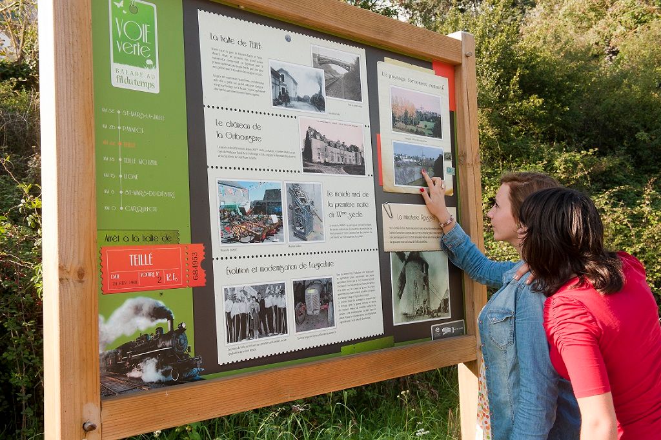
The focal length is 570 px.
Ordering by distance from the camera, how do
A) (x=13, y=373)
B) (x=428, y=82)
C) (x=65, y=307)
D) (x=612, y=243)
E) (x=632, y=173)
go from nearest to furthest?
(x=65, y=307) < (x=428, y=82) < (x=13, y=373) < (x=612, y=243) < (x=632, y=173)

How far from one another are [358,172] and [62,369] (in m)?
1.22

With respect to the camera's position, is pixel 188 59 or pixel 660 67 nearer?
pixel 188 59

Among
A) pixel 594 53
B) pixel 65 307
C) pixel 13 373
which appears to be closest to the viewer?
pixel 65 307

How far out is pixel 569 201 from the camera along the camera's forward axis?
163 cm

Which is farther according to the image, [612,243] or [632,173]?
[632,173]

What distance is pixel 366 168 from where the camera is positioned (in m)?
2.22

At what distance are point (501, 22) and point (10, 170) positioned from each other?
8.56 meters

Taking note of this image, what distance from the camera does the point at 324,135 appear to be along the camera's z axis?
2.07 meters

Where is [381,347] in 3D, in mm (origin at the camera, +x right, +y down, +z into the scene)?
(199, 492, 2201)

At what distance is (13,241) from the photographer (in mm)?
3656

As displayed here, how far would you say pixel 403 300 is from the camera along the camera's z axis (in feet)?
7.55

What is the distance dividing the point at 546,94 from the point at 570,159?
1953 millimetres

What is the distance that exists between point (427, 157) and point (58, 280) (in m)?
1.60

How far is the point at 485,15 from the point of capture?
10266 mm

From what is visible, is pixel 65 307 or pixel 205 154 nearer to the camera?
pixel 65 307

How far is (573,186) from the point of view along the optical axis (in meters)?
8.91

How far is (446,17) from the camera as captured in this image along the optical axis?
11375 millimetres

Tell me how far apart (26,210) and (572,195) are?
13.3 ft

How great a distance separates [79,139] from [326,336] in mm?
1039

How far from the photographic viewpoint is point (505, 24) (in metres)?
10.4

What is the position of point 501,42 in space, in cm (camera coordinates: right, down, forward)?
(290, -301, 965)

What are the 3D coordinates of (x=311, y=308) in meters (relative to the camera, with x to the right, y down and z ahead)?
(-0.07, 0.31, 1.98)
